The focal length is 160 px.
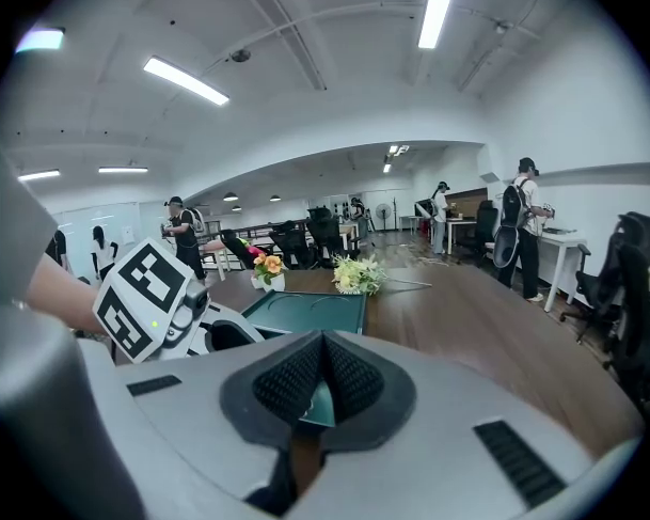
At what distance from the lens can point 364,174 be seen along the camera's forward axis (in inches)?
180.78

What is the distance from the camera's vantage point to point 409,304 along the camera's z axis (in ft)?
1.319

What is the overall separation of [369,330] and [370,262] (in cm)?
30.6

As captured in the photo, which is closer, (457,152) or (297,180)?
(457,152)

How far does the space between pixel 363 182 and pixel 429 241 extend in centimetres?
271.5

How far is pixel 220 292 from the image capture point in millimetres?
626

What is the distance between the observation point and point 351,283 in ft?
1.609

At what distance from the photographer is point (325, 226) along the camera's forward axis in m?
1.888

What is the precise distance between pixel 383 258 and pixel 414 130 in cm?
238.6

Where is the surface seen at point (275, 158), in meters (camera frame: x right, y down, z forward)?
(-0.905, -1.847, 2.570)

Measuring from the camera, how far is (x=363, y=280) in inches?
19.19

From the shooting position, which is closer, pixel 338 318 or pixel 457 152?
pixel 338 318

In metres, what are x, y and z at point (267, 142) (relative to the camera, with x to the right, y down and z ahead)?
(-1.094, -2.196, 2.510)

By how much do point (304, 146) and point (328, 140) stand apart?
42.1 centimetres

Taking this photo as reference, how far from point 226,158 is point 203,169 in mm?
854

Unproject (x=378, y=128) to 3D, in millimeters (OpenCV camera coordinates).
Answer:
(828, -2037, 1994)

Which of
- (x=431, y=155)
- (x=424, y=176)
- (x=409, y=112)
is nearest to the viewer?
(x=409, y=112)

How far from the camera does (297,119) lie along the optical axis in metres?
2.247

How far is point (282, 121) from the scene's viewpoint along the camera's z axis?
90.97 inches

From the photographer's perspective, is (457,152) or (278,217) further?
(278,217)

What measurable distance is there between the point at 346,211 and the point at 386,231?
1547 millimetres

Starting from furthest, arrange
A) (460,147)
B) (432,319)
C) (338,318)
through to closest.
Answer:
(460,147), (432,319), (338,318)

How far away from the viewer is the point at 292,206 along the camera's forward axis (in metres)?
4.474
